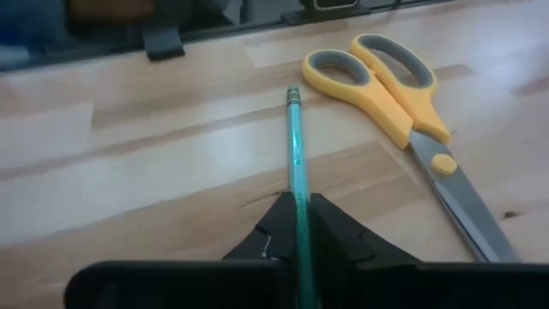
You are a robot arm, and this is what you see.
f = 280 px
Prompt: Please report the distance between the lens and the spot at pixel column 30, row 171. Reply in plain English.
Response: The range from the camera to the spot at pixel column 30, row 171 is 11.3 centimeters.

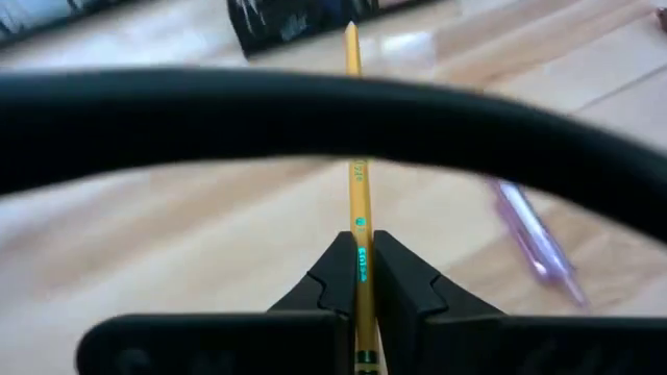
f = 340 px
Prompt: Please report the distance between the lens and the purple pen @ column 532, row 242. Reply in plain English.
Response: The range from the camera to the purple pen @ column 532, row 242 is 16.0 centimeters.

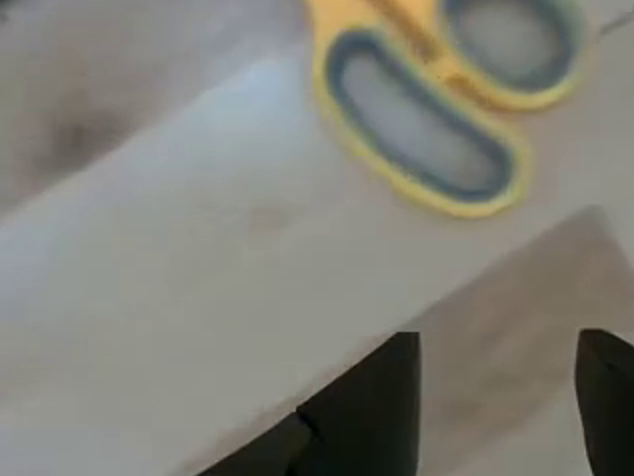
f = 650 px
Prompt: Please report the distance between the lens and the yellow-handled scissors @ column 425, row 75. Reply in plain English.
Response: The range from the camera to the yellow-handled scissors @ column 425, row 75 is 19.0 centimeters.

